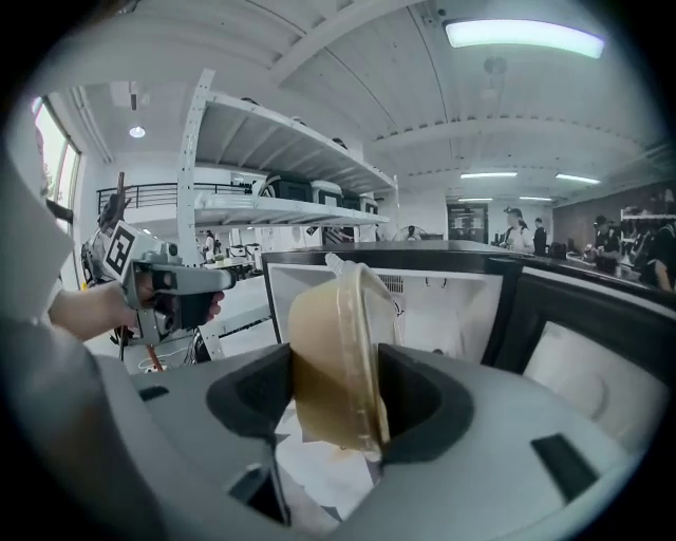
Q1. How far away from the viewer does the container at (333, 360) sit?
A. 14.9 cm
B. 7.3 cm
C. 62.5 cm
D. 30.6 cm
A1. B

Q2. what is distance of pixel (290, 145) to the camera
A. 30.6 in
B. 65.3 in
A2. A

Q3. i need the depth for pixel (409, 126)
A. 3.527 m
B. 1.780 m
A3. B

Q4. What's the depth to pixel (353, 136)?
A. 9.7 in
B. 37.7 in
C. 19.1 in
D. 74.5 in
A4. D

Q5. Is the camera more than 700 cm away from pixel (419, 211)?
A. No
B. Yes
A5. A

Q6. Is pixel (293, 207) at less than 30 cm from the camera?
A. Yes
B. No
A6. B

